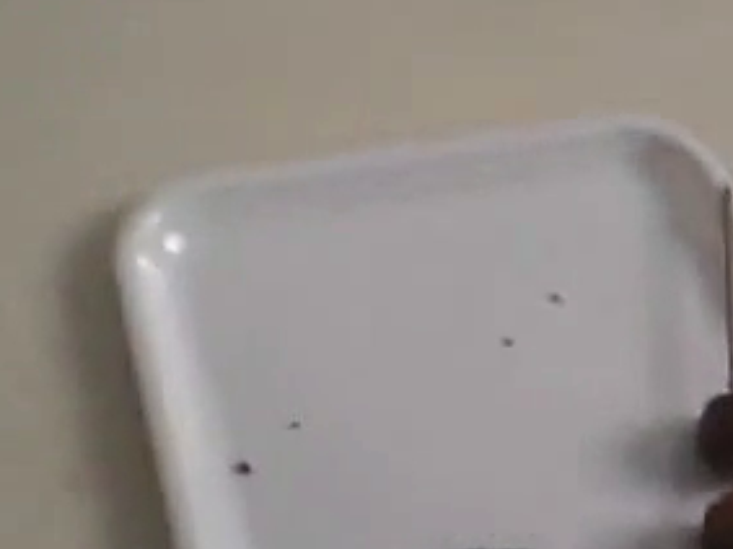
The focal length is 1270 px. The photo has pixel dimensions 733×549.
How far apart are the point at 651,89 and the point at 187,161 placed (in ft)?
0.542

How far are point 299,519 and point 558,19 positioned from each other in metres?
0.222

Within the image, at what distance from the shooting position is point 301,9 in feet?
1.491

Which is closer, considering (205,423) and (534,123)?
(205,423)

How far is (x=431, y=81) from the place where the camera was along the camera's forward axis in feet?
1.441

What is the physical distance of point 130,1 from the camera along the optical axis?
1.468ft

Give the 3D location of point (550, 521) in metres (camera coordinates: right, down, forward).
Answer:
(0.050, 0.067, 0.342)

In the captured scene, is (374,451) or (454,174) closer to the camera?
(374,451)

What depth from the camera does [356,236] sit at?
15.48 inches

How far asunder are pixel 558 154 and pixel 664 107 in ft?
0.173

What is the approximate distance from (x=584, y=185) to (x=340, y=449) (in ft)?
0.422

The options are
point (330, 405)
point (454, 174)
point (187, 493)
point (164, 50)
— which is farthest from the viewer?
point (164, 50)

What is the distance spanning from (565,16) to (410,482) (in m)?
0.203

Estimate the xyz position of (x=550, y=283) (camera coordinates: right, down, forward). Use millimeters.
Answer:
(57, 3, 391)

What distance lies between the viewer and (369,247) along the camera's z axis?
39.2 centimetres

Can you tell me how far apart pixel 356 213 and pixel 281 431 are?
81mm

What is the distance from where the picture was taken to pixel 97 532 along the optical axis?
33.1 centimetres

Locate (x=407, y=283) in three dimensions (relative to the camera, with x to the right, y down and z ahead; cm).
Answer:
(1.3, 0.3, 38.5)

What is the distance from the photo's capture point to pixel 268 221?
0.392 metres

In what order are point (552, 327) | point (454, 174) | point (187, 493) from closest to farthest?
1. point (187, 493)
2. point (552, 327)
3. point (454, 174)

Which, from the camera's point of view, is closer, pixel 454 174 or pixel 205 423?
pixel 205 423

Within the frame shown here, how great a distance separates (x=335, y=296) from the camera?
37.9cm

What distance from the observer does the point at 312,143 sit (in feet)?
1.368
